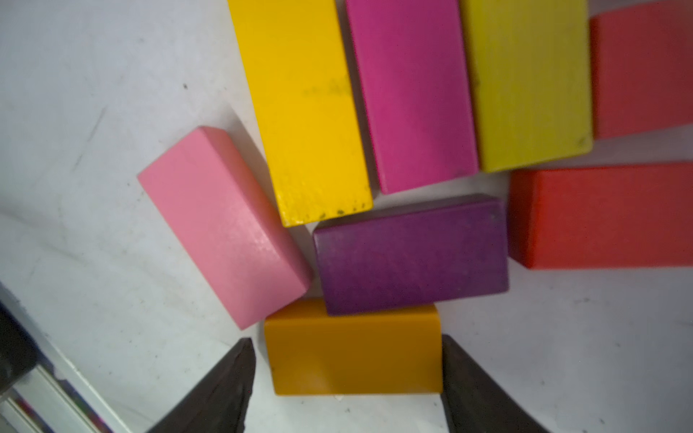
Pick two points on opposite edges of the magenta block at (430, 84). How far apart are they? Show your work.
True size ≈ 2.9 cm
Edges: (363, 97), (468, 77)
Size in the image = √((468 − 363)² + (97 − 77)²) = 107 px
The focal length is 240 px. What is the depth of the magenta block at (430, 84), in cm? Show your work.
Distance = focal length × true size ÷ size in the image = 240 × 2.9 ÷ 107 = 6.5 cm
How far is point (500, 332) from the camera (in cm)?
9.4
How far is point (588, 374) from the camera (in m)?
0.094
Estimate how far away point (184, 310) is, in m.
0.103
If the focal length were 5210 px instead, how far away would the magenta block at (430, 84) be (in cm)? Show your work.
Distance = focal length × true size ÷ size in the image = 5210 × 2.9 ÷ 107 = 141.2 cm
